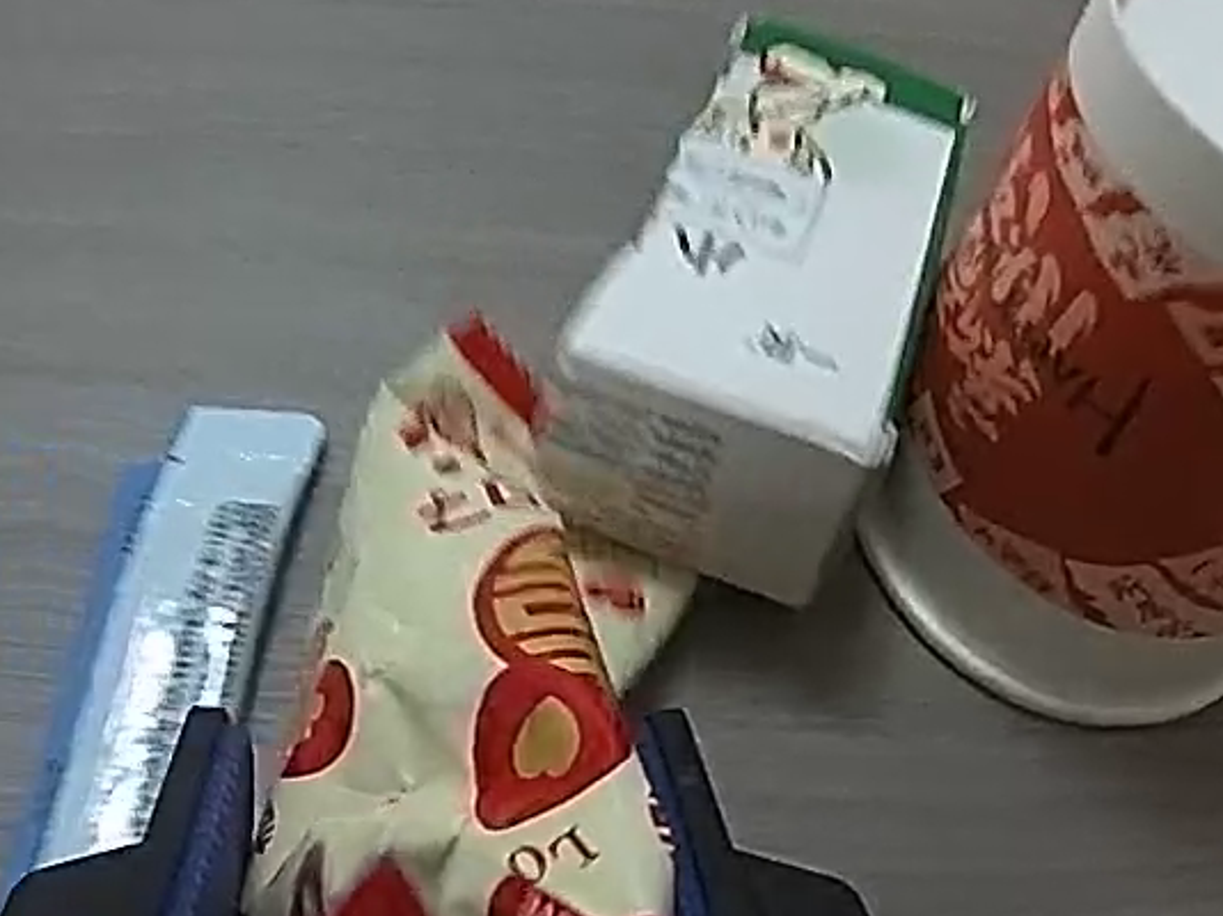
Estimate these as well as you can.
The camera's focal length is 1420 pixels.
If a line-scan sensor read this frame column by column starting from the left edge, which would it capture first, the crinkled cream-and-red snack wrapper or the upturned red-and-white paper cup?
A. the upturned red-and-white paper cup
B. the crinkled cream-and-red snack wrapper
B. the crinkled cream-and-red snack wrapper
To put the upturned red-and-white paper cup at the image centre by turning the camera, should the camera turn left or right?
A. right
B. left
A. right
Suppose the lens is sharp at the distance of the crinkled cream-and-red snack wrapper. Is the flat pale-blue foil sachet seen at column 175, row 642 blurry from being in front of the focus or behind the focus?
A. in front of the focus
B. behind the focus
B. behind the focus
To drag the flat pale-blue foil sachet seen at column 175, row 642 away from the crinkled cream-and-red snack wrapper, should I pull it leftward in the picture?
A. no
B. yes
B. yes
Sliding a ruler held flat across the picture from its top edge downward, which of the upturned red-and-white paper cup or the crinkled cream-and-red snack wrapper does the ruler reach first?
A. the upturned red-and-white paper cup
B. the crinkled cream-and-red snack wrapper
A. the upturned red-and-white paper cup
